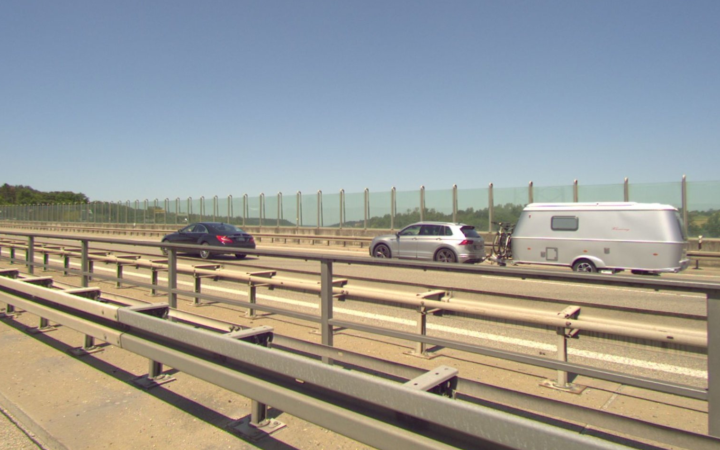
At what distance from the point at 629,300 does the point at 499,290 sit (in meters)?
2.56

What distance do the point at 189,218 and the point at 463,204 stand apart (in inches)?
1021

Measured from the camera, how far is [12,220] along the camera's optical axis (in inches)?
2880

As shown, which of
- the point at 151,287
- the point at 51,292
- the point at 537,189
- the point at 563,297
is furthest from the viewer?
the point at 537,189

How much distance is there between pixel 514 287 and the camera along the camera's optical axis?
12.0 m

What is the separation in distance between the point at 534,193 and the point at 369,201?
976 cm

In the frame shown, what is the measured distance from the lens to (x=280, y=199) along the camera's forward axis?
112 ft

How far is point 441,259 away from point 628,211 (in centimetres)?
581

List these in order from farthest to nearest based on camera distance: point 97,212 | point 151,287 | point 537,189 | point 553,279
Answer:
1. point 97,212
2. point 537,189
3. point 553,279
4. point 151,287

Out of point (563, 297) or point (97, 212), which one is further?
point (97, 212)

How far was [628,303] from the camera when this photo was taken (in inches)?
388

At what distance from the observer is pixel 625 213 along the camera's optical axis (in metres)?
13.3

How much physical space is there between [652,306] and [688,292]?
136 inches

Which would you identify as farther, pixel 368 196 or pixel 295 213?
pixel 295 213

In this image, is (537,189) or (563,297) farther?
(537,189)

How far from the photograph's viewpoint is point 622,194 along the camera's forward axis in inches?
827

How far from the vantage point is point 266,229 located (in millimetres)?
35060

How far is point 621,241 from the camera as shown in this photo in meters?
13.3

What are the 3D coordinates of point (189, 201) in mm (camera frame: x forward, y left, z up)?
(41146, 15194, 2023)

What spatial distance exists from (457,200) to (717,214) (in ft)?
46.3

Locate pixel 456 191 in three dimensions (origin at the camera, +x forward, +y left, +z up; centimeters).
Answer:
(2570, -517, 179)

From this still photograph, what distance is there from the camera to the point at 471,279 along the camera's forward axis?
13.5m

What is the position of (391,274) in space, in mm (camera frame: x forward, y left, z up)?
(14484, -914, -1448)
